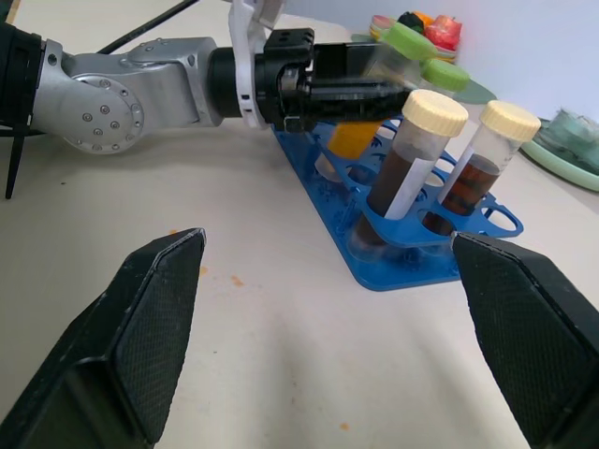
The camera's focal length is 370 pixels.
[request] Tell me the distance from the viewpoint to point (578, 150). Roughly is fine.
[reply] 50 cm
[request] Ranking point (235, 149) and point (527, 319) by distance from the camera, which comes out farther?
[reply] point (235, 149)
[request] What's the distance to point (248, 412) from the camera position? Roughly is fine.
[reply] 17 cm
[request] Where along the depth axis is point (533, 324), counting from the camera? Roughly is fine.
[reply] 7 cm
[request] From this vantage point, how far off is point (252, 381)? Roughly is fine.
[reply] 18 cm
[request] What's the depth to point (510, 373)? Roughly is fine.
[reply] 7 cm
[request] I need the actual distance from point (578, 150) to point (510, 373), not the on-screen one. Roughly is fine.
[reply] 56 cm
